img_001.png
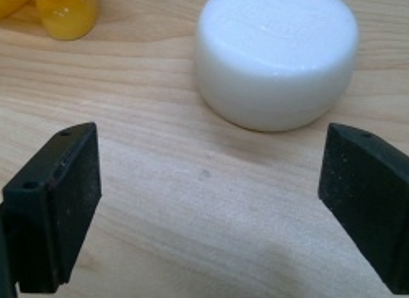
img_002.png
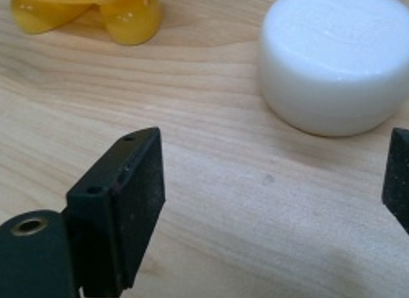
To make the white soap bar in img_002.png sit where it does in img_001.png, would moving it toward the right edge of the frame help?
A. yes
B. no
B. no
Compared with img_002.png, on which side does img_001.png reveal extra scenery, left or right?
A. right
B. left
A. right
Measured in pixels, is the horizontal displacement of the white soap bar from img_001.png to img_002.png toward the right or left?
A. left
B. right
B. right
